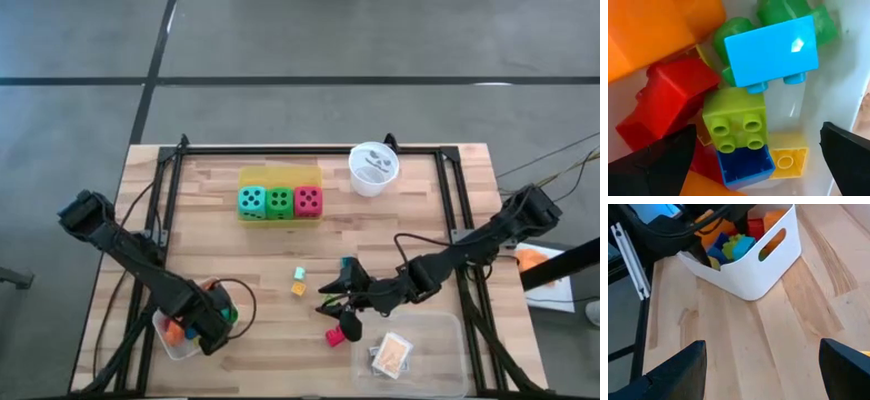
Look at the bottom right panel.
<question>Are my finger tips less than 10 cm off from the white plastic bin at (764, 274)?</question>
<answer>no</answer>
